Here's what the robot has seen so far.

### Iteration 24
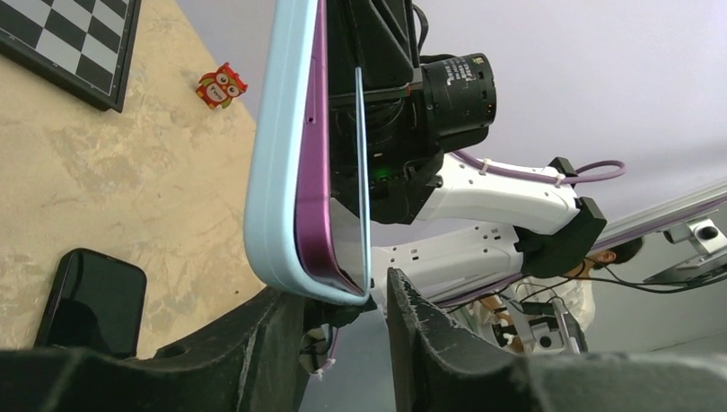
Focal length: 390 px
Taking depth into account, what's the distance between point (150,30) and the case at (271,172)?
Around 62.6 cm, point to point.
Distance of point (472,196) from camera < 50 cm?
Yes.

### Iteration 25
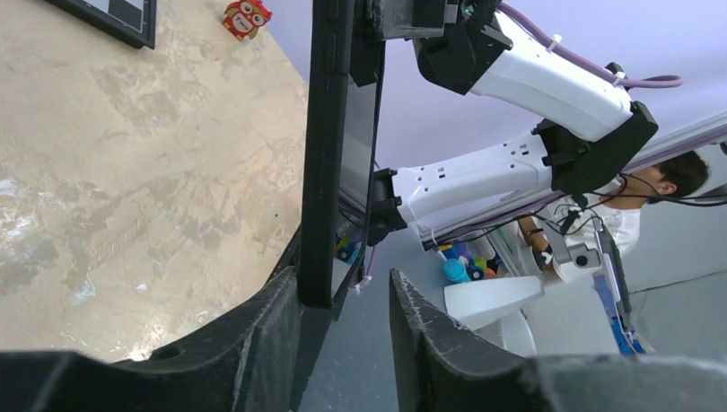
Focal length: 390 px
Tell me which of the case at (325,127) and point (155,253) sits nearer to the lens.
The case at (325,127) is closer.
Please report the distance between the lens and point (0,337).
Around 26.8 cm.
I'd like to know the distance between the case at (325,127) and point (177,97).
About 44.0 cm.
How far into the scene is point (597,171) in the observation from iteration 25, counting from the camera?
I'd say 44.1 cm.

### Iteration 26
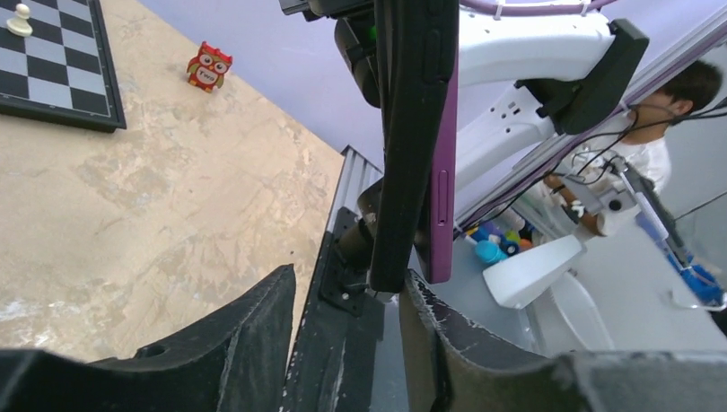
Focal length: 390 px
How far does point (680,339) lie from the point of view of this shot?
Approximately 213.7 cm.
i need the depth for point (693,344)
That's 208.2 cm.
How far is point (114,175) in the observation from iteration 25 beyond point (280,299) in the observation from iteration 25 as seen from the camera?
It's 27.0 cm deeper.
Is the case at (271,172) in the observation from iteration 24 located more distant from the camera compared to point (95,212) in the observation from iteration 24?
No.
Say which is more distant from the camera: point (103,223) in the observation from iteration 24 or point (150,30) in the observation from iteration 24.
It's point (150,30) in the observation from iteration 24.
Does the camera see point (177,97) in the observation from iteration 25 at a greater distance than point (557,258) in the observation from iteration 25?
No.
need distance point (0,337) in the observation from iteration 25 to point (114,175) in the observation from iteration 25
Looks like 16.4 cm.
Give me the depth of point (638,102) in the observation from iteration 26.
Close to 66.8 cm.
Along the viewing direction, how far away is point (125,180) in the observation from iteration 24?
About 42.1 cm.
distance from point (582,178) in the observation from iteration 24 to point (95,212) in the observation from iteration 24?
It's about 52.8 cm.
